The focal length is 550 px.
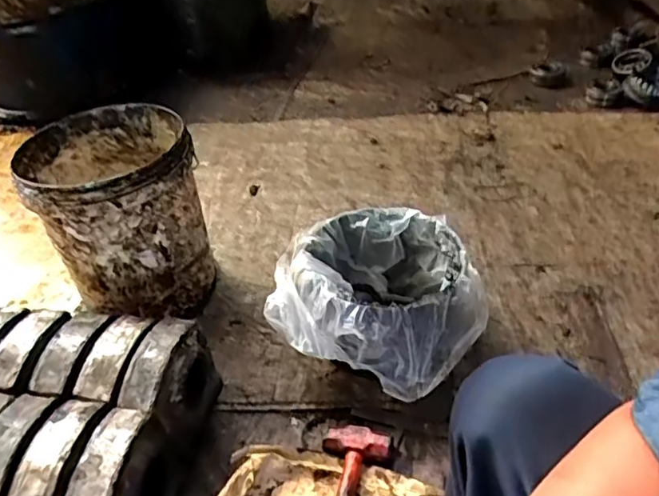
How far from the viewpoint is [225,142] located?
1445mm

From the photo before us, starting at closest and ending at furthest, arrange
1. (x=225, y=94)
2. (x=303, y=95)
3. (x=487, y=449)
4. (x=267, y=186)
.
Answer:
(x=487, y=449) < (x=267, y=186) < (x=303, y=95) < (x=225, y=94)

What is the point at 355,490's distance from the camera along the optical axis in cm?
79.7

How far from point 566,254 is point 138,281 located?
780 millimetres

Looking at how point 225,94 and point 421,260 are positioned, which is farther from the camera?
point 225,94

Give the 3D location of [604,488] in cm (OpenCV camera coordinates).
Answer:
(15.3, 13.3, 30.8)

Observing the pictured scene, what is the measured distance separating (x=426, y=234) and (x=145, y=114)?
569 millimetres

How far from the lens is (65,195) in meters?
0.844

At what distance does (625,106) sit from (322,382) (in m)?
0.794

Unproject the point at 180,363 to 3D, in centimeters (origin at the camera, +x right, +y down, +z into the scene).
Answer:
(-21.6, 16.8, 81.1)

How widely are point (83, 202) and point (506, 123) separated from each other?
2.825 ft

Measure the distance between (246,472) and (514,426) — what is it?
0.512 m

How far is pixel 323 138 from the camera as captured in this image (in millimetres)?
1374

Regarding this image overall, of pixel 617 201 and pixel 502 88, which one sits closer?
pixel 617 201

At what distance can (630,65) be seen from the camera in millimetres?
1127

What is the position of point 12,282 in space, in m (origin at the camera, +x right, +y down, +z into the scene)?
(-0.668, 0.073, 1.176)

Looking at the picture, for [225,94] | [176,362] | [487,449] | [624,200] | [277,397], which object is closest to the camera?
[487,449]

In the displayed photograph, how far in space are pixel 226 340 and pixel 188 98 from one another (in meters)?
1.045

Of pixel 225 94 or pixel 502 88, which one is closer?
pixel 502 88

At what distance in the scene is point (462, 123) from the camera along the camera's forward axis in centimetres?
124.4

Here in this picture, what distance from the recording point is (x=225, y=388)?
3.094 ft

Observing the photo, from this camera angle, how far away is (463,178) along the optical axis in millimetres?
1179

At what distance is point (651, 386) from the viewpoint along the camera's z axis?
336 millimetres
